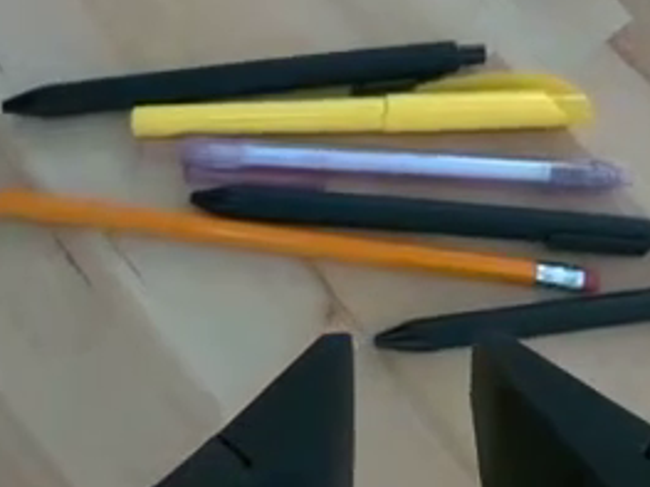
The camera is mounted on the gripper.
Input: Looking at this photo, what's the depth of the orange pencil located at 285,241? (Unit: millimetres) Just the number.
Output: 236
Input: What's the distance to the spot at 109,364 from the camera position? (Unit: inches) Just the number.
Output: 9
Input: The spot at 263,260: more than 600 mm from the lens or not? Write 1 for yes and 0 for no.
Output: 0
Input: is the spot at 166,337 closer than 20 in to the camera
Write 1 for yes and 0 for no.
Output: 1
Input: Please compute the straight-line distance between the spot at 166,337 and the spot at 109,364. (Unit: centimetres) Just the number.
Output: 2
